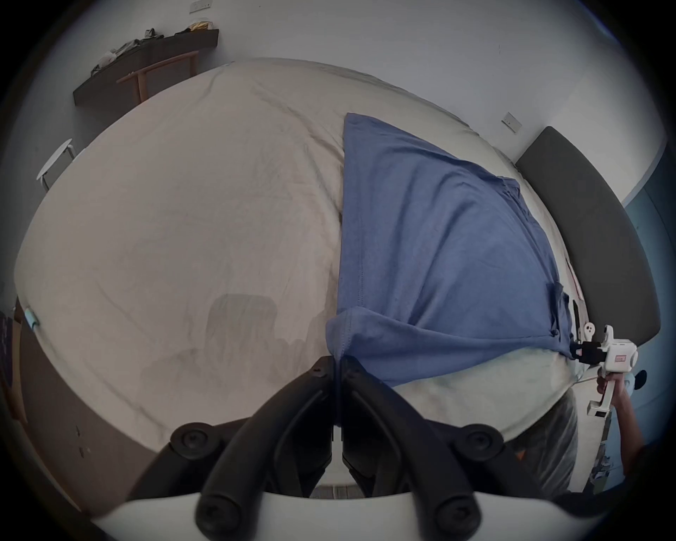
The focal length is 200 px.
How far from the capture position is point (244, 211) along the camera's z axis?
0.185 meters

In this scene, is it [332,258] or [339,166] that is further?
[339,166]

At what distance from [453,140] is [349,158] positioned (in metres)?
0.582

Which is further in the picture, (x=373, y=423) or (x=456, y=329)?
(x=456, y=329)

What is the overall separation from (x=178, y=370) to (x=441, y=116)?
48.83 inches

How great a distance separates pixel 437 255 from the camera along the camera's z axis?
0.712 ft

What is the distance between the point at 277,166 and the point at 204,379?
244mm

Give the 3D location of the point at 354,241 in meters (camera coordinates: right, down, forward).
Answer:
(0.016, -0.029, 0.196)

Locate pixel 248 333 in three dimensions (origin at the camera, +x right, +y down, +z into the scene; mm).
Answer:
(-70, 48, 141)

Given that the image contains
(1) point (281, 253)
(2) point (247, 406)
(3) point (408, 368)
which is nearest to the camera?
(2) point (247, 406)

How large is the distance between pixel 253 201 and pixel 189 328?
140mm

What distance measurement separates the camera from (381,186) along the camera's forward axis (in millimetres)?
243

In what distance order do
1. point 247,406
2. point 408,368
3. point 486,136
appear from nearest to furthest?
point 247,406, point 408,368, point 486,136

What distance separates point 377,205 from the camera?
0.224 metres

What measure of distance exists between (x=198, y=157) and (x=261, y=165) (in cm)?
9.9

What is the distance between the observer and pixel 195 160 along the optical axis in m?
0.199

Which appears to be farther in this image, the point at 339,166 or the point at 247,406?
the point at 339,166

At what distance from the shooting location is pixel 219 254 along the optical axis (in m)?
0.159

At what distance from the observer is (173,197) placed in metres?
0.168

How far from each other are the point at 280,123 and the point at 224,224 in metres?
0.239

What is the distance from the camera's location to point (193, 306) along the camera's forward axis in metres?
0.135

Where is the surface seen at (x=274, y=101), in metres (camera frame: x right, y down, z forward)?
(-0.141, -0.378, 0.325)

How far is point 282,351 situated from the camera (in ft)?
0.471
